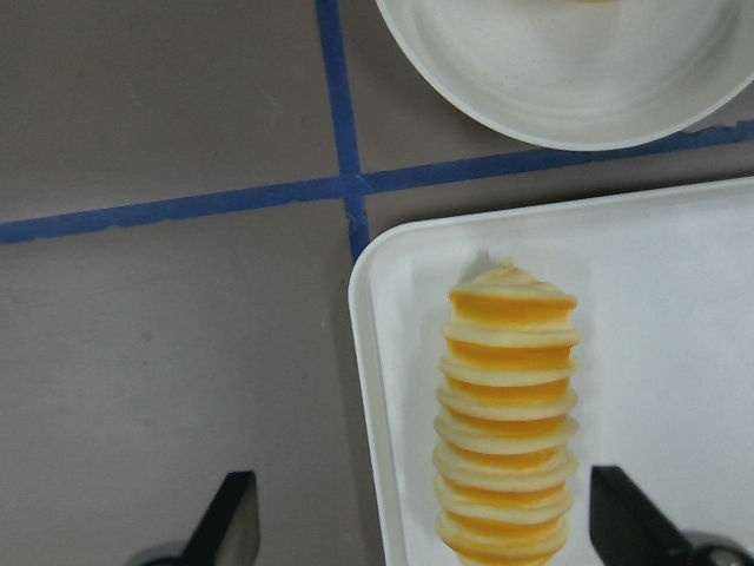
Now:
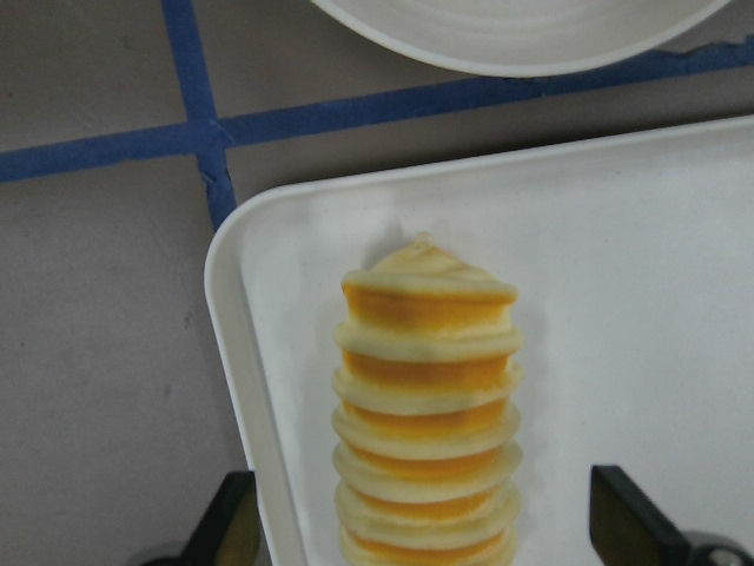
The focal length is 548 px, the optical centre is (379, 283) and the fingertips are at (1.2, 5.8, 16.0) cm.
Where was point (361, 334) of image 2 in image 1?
[467, 328]
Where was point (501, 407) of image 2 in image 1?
[565, 384]
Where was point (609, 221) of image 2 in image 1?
[641, 251]
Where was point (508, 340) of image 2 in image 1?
[572, 334]
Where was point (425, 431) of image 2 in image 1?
[513, 398]
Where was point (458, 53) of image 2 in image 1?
[538, 133]
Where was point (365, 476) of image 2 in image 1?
[464, 436]
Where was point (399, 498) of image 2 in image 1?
[491, 451]
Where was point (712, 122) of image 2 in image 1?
[715, 182]
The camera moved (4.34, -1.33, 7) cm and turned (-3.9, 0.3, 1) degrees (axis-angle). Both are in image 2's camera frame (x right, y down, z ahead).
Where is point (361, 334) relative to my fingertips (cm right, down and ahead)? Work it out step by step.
In image 1: (467, 328)
Lens distortion: small
With the camera's turn undone = (467, 328) rotated by (3.9, -0.3, -1) degrees = (464, 289)
Disparity in x = 464 - 361 = 103 px
Pixels from centre = 464 - 379 = 85 px
Depth = (focal length · move right - pixels from centre · move ahead) / disparity = (548 · 4.34 - 85 · 7) / 103 = (2378.32 - 595) / 103 = 1783.32 / 103 = 17.3 cm
Right of the camera = (x - centre x) · depth / focal length = (361 - 379) · 17.3 / 548 = -0.6 cm
Down from the camera = (y - centre y) · depth / focal length = (334 - 283) · 17.3 / 548 = 1.6 cm
From the fingertips = (right, down, depth) - fingertips = (-0.6, 1.6, 17.3) - (1.2, 5.8, 16.0) = (-1.8, -4.2, 1.3) cm
Is that point where the fingertips would close? no
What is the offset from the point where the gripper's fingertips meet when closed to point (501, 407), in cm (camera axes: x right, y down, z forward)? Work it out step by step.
In image 1: (565, 384)
Lens distortion: small
With the camera's turn undone = (565, 384) rotated by (3.9, -0.3, -1) degrees = (561, 343)
Disparity in y = 343 - 407 = -64 px
Pixels from centre = 343 - 283 = 60 px
Depth = (focal length · move down - pixels from centre · move ahead) / disparity = (548 · (-1.33) - 60 · 7) / (-64) = (-728.84 - 420) / (-64) = -1148.84 / (-64) = 18.0 cm
Right of the camera = (x - centre x) · depth / focal length = (501 - 379) · 18.0 / 548 = 4.0 cm
Down from the camera = (y - centre y) · depth / focal length = (407 - 283) · 18.0 / 548 = 4.1 cm
From the fingertips = (right, down, depth) - fingertips = (4.0, 4.1, 18.0) - (1.2, 5.8, 16.0) = (2.8, -1.7, 2.0) cm
Is that point where the fingertips would close? no
